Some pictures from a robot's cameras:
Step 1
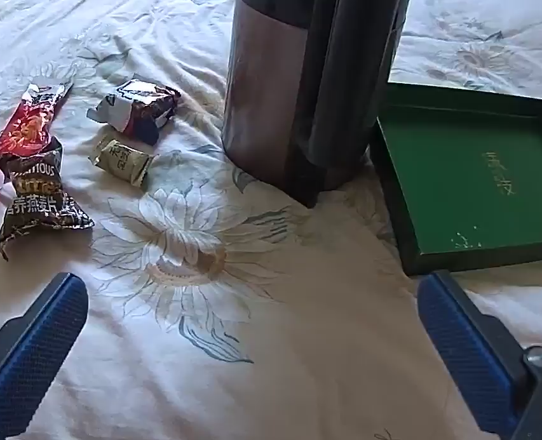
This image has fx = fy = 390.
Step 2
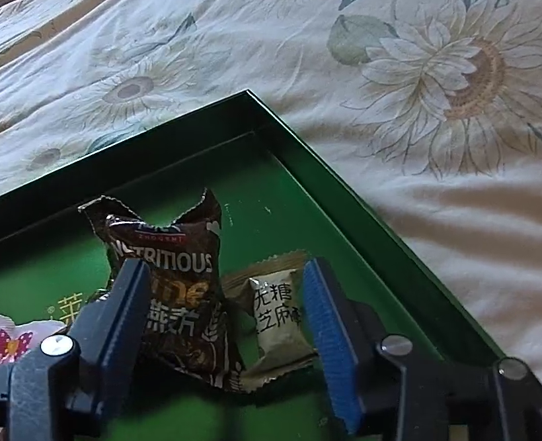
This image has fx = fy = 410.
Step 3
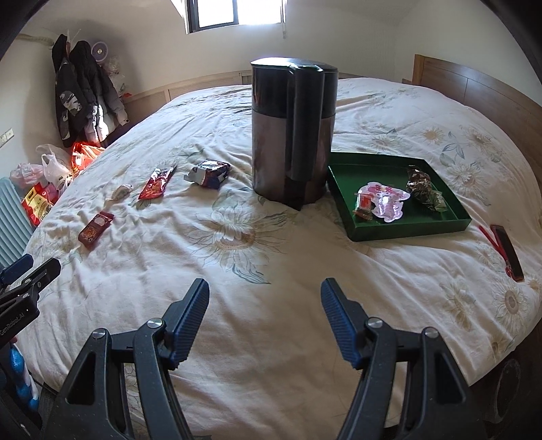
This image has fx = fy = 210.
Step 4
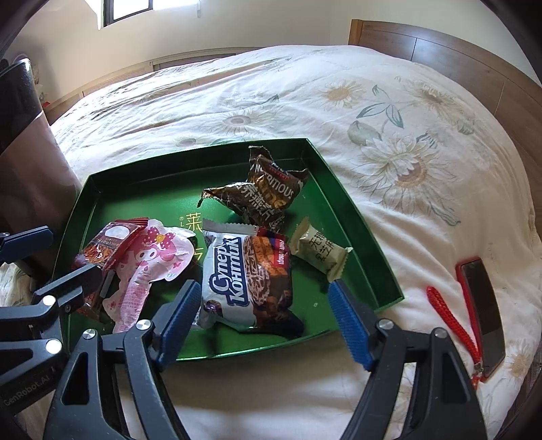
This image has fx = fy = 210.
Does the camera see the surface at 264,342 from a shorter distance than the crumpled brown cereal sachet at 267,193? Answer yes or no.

Yes

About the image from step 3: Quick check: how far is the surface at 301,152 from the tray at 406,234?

22.1 centimetres

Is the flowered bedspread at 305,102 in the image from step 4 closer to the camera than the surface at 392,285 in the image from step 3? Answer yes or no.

No

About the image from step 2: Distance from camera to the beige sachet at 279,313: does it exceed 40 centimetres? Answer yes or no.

No

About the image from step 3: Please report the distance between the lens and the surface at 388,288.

21.0 centimetres

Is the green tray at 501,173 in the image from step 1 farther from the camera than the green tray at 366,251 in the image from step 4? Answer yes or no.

Yes

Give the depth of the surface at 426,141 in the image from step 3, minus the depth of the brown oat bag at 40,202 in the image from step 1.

20.7 centimetres

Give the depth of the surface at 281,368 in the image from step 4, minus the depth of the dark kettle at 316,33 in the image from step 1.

-10.8 centimetres

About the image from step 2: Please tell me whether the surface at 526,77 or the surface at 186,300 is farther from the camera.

The surface at 526,77

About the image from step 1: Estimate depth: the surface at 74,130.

35.1 centimetres

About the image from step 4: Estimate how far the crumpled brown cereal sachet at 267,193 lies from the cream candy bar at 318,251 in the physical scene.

6.3 centimetres

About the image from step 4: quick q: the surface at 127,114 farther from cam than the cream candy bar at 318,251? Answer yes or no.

Yes

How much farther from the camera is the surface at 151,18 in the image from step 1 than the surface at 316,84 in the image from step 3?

33.4 centimetres

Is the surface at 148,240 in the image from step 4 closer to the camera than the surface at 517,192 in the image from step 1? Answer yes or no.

Yes

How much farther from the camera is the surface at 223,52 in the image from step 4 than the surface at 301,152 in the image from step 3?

107.0 centimetres

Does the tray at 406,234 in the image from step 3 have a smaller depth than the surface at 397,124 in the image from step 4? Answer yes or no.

No

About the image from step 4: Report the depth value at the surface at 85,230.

18.2 centimetres

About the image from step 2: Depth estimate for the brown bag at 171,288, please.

15.7 centimetres

